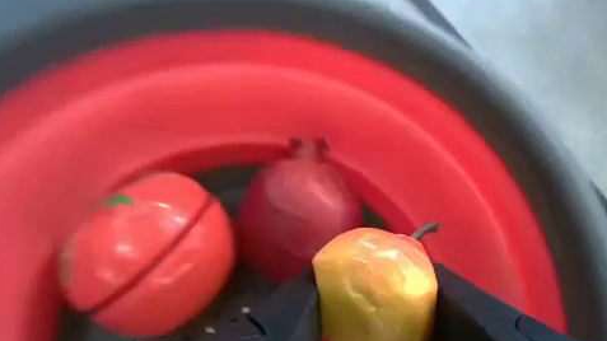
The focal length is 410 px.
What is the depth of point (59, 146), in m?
0.129
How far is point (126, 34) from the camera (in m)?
0.126
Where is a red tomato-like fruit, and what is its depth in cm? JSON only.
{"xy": [148, 253], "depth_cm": 12.3}
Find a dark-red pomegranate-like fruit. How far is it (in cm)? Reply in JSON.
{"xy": [300, 206], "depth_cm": 13.9}
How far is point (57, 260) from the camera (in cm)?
13.4
